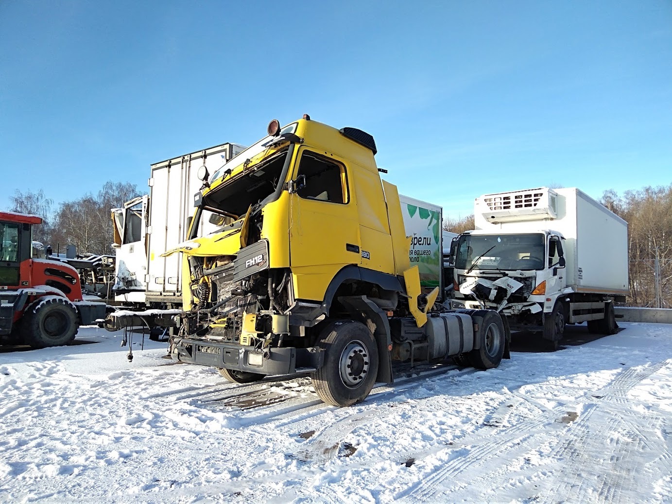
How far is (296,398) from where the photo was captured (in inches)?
237

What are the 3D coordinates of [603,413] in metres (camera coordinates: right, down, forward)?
(3.12, 1.89, 5.43)

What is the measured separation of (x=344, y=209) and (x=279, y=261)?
49.9 inches

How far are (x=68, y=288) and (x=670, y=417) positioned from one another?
1241cm

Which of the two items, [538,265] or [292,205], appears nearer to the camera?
[292,205]

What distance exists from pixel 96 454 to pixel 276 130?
386cm

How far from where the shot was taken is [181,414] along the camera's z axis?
5035 mm

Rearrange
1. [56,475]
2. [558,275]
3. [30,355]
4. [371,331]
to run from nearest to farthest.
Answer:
[56,475] < [371,331] < [30,355] < [558,275]

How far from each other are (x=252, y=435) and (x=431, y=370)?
457 cm

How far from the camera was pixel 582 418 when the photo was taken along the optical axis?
5.23m

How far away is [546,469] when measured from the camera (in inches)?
148

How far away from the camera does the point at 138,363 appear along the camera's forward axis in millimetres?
8367

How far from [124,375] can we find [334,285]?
13.3ft

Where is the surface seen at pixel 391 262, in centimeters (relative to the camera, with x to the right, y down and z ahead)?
(78, 14, 654)

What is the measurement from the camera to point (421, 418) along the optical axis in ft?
16.8

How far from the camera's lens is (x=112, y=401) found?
570 centimetres

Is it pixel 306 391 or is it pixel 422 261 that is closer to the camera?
pixel 306 391

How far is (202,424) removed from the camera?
15.6 feet

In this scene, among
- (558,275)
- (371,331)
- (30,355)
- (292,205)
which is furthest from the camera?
(558,275)

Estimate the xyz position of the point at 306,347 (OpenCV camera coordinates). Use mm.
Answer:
(-342, 1119, 5473)

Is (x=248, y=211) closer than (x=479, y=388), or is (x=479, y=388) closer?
(x=248, y=211)

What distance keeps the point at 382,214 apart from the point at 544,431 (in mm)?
3314

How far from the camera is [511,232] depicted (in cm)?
1173
